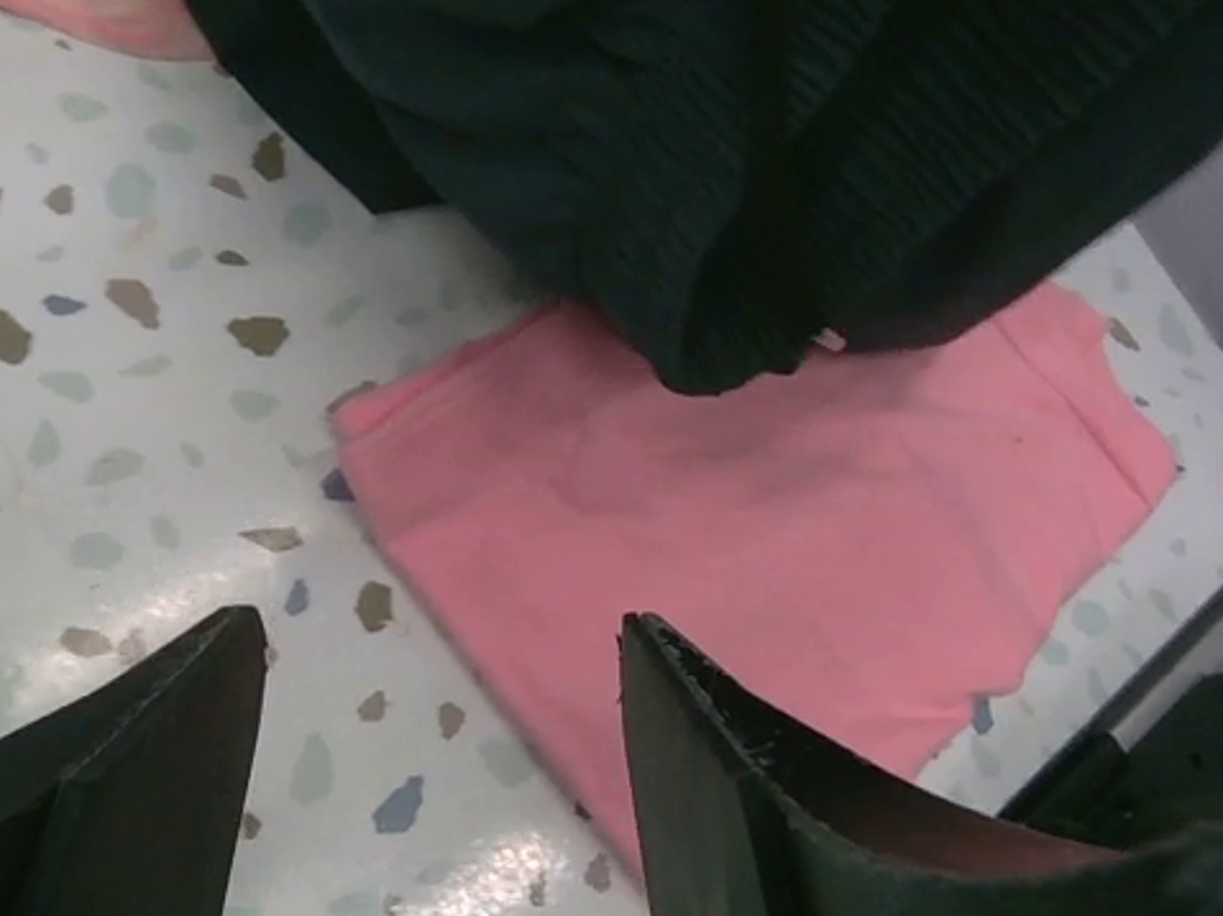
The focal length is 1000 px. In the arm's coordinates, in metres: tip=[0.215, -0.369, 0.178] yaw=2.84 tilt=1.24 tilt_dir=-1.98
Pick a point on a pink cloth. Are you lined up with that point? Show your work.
Pink cloth: at (868, 533)
Going straight down, the gripper lands at: (295, 758)
Gap right in the picture ≈ 0.201 m
Gap up in the picture ≈ 0.085 m
Picture right, in the arm's axes = (cos(yaw), sin(yaw)) = (cos(2.84), sin(2.84)) = (-0.955, 0.297)
Picture up, in the arm's axes = (-sin(yaw), cos(yaw)) = (-0.297, -0.955)
Move = gap right × picture right + gap up × picture up = 0.201 × (-0.955, 0.297) + 0.085 × (-0.297, -0.955) = (-0.217, -0.021) m
Goal = tip + move = (0.215, -0.369) + (-0.217, -0.021) = (-0.002, -0.390) m
Length of the move = √((-0.217)² + (-0.021)²) = 0.218 m
Lined up (within 0.02 m)? 0.218 ≥ 0.02, so no
